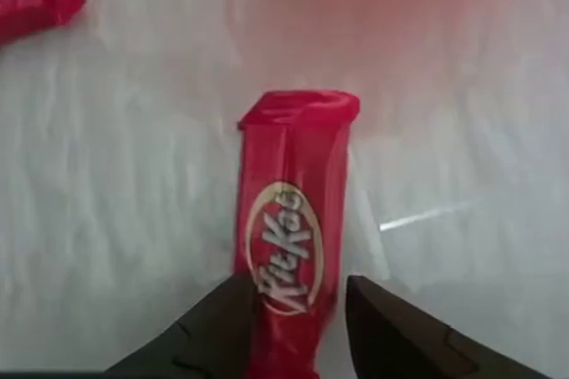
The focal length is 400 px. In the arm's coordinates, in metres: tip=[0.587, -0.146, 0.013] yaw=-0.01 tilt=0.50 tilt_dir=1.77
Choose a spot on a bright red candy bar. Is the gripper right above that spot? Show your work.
Bright red candy bar: pixel (296, 124)
Where the gripper would land: (301, 287)
Gap right in the image ≈ 0.000 m
Gap up in the image ≈ 0.046 m
Image right, in the arm's axes = (cos(yaw), sin(yaw)) = (cos(-0.01), sin(-0.01)) = (1.000, -0.010)
Image up, in the arm's axes = (-sin(yaw), cos(yaw)) = (0.010, 1.000)
Move = gap right × image right + gap up × image up = 0.000 × (1.000, -0.010) + 0.046 × (0.010, 1.000) = (0.000, 0.046) m
Goal = tip + move = (0.587, -0.146) + (0.000, 0.046) = (0.587, -0.100) m
Distance to move = √(0.000² + 0.046²) = 0.046 m
Lined up (within 0.02 m)? 0.046 ≥ 0.02, so no
